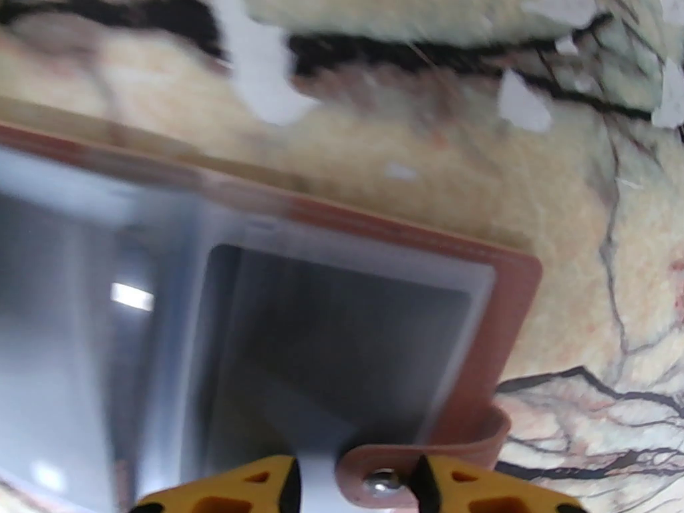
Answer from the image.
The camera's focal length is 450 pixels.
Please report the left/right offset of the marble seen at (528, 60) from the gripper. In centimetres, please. 3.5 cm right
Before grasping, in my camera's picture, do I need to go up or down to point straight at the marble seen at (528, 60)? up
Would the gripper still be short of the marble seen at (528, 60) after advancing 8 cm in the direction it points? no
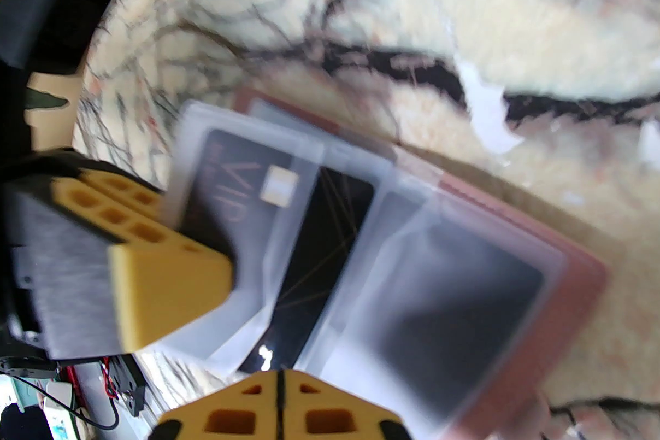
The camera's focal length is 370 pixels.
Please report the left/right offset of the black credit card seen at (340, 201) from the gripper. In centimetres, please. 1.5 cm right
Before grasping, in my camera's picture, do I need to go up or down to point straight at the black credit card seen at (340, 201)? up
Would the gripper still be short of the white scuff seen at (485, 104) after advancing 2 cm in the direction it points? yes
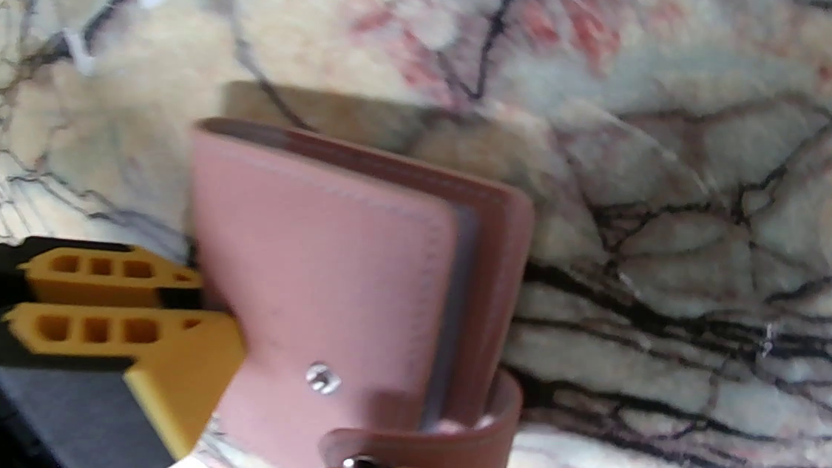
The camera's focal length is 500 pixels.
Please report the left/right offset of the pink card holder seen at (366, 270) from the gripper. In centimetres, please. 0.4 cm left
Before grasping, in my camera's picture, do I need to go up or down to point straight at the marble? up
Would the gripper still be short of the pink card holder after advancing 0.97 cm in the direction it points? yes
